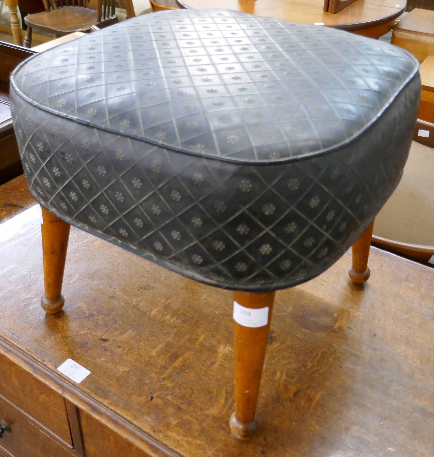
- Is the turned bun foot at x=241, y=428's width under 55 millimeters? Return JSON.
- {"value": true}
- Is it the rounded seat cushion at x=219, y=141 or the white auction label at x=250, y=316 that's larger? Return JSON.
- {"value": "rounded seat cushion"}
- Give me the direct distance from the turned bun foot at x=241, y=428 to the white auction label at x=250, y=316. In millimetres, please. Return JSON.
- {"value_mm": 188}
